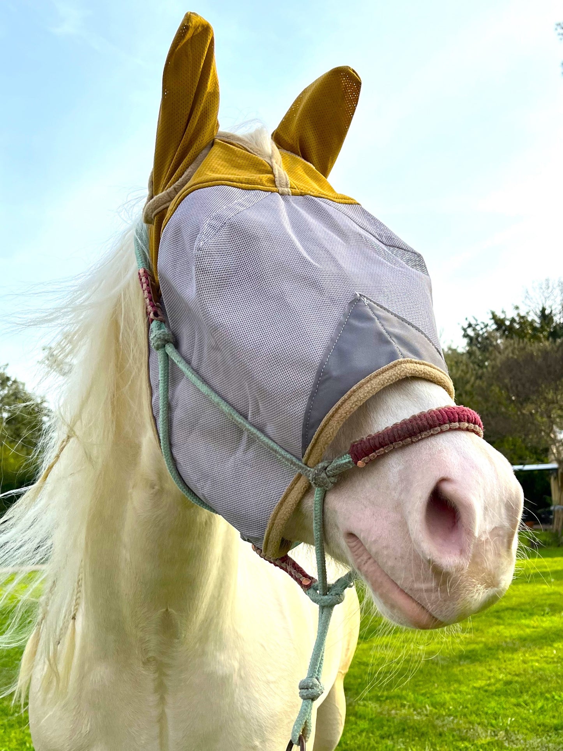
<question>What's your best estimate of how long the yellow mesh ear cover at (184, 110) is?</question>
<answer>262 mm</answer>
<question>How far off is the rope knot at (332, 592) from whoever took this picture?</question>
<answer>877 mm</answer>
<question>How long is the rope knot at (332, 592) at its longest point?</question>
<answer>45 mm</answer>
